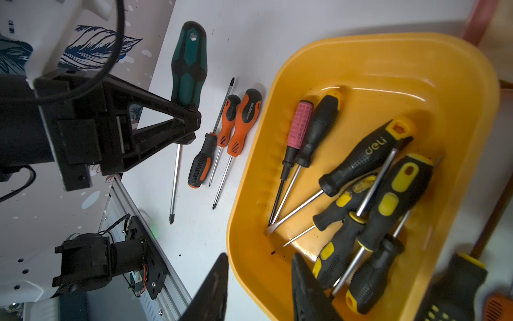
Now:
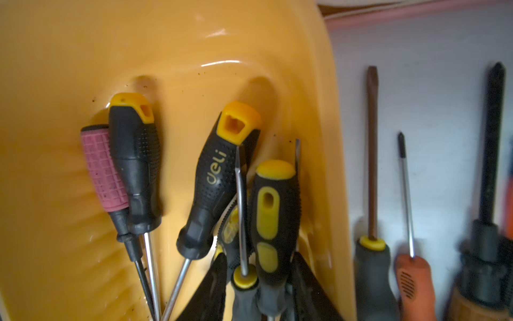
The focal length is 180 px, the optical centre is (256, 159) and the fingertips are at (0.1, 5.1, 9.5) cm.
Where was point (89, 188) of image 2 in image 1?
[286, 129]
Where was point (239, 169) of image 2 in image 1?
[394, 151]
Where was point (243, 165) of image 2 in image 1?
[397, 150]
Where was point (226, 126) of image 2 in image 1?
[393, 127]
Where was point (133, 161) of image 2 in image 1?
[322, 125]
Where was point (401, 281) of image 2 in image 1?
[488, 307]
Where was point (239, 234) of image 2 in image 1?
[369, 189]
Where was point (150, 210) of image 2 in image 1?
[310, 155]
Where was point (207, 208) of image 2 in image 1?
[353, 168]
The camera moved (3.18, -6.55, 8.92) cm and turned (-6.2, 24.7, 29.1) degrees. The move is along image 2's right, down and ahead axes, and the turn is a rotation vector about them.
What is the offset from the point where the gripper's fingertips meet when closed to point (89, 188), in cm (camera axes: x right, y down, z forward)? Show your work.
Match in image 1: (286, 129)
Lens distortion: small
Without the rotation = (286, 129) rotated by (6.2, -24.7, -29.1) degrees = (185, 116)
Parallax in x = 185 - 89 = 96 px
Pixels from centre = 185 - 256 = -71 px
Depth = (focal length * move right - pixels from centre * move ahead) / parallax = (180 * 3.18 - (-71) * 8.92) / 96 = (572.4 - (-633.32)) / 96 = 1205.72 / 96 = 12.6 cm
Right of the camera ~ -11.8 cm
Down from the camera ~ 1.9 cm
Offset = (right, down, depth) - fingertips = (-11.8, 1.9, 12.6) - (0.1, 5.1, 9.5) = (-11.9, -3.2, 3.1) cm
Between the fingers? no
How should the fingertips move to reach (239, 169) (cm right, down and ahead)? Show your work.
Match in image 1: (394, 151)
Lens distortion: small
Without the rotation = (394, 151) rotated by (6.2, -24.7, -29.1) degrees = (280, 96)
Parallax in y = 96 - 169 = -73 px
Pixels from centre = 96 - 159 = -63 px
Depth = (focal length * move down - pixels from centre * move ahead) / parallax = (180 * (-6.55) - (-63) * 8.92) / (-73) = (-1179 - (-561.96)) / (-73) = -617.04 / (-73) = 8.5 cm
Right of the camera = (x - centre x) * depth / focal length = (239 - 256) * 8.5 / 180 = -0.8 cm
Down from the camera = (y - centre y) * depth / focal length = (169 - 159) * 8.5 / 180 = 0.5 cm
Offset = (right, down, depth) - fingertips = (-0.8, 0.5, 8.5) - (0.1, 5.1, 9.5) = (-0.9, -4.6, -1.0) cm
Between the fingers? no
